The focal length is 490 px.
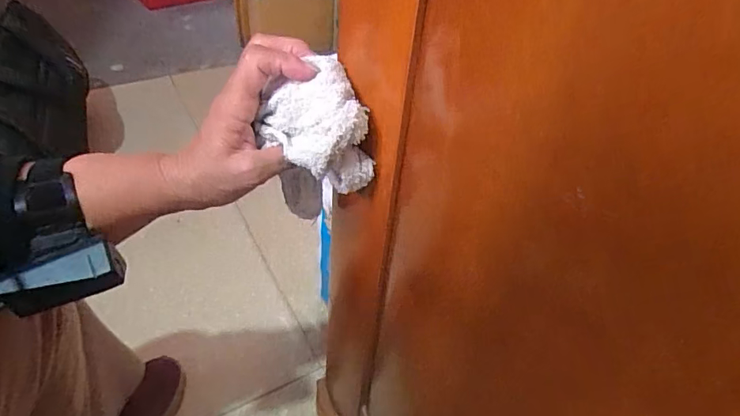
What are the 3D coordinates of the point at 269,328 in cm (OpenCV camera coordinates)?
(-17.0, 20.5, 82.6)

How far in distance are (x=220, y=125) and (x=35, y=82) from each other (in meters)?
0.803

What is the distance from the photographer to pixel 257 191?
1.007 m

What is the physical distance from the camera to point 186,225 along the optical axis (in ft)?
3.281

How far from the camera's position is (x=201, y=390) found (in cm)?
73.6

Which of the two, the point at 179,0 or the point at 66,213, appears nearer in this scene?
the point at 66,213

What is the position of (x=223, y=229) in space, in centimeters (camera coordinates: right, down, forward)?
(-30.1, 4.5, 99.8)

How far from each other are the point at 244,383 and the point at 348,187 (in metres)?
0.537

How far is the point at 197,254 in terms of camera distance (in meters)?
0.951

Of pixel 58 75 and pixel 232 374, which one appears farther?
pixel 58 75

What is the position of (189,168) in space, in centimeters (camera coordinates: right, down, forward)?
(-12.5, -2.8, 33.7)

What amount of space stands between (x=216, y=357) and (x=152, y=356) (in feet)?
0.316

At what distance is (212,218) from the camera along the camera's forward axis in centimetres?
101.2

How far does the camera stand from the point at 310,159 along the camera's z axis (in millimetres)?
309

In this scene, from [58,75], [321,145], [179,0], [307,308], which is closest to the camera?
[321,145]

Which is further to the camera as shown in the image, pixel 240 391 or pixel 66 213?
pixel 240 391

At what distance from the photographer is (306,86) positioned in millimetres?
318

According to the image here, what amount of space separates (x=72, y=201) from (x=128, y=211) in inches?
1.37

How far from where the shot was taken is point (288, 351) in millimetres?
795

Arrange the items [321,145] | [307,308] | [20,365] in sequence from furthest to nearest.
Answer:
[307,308] → [20,365] → [321,145]

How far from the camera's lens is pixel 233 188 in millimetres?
337

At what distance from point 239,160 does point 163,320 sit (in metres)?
0.605

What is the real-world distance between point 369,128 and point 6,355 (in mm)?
333
